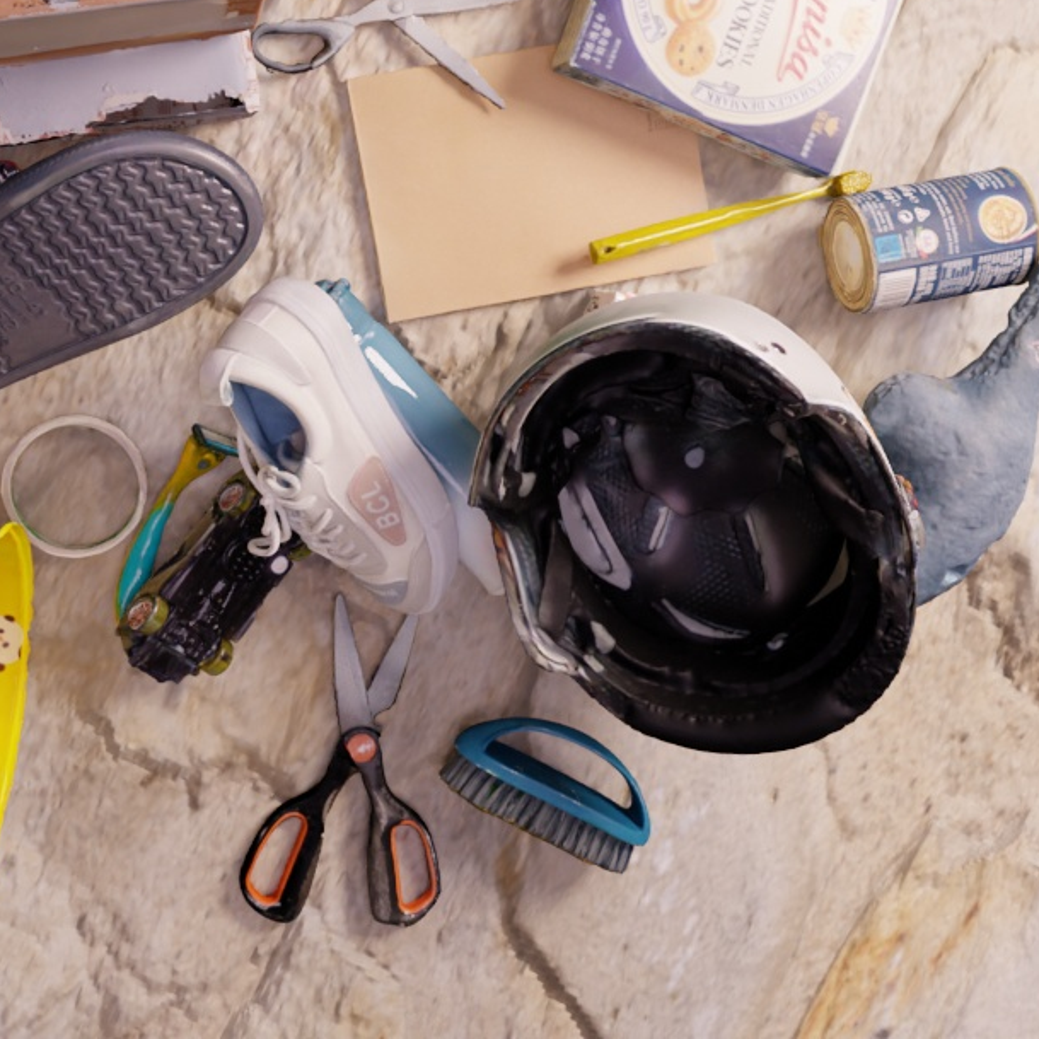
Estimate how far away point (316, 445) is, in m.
0.841
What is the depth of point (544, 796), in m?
0.970
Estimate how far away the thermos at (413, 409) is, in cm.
94.5
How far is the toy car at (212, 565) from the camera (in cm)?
94.5
